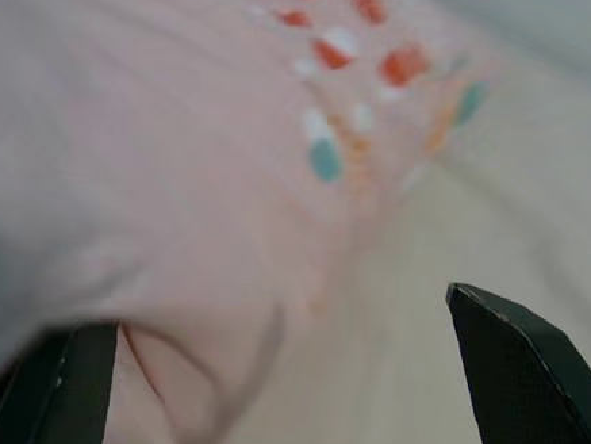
Let me check the distance from the surface at (384, 413) to the surface at (342, 374). 1.5 inches
From where this photo was taken, how far away is the surface at (41, 413)? 2.7 inches
In this photo, does the surface at (384, 413) lie less than 10 inches from the point the shot was taken from? Reply YES or NO. NO
Compare the surface at (342, 374) with the surface at (501, 238): which one is closer to the camera? The surface at (342, 374)
Range to the surface at (76, 352)? 3.1 inches
What's the spatial distance between the surface at (368, 425) and the surface at (565, 416)? 12.2 inches
